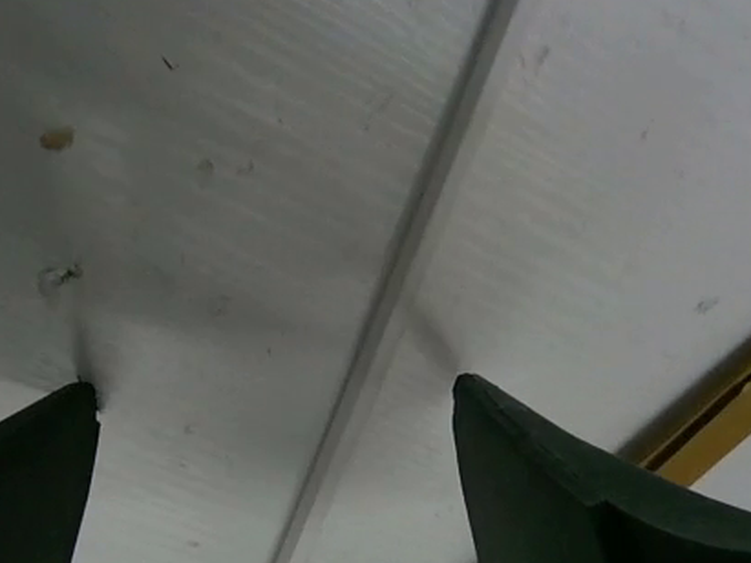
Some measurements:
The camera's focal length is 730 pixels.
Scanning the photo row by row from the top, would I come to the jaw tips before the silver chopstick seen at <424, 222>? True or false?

False

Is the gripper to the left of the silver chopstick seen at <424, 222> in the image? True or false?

True

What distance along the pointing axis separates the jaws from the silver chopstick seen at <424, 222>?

0.014 meters

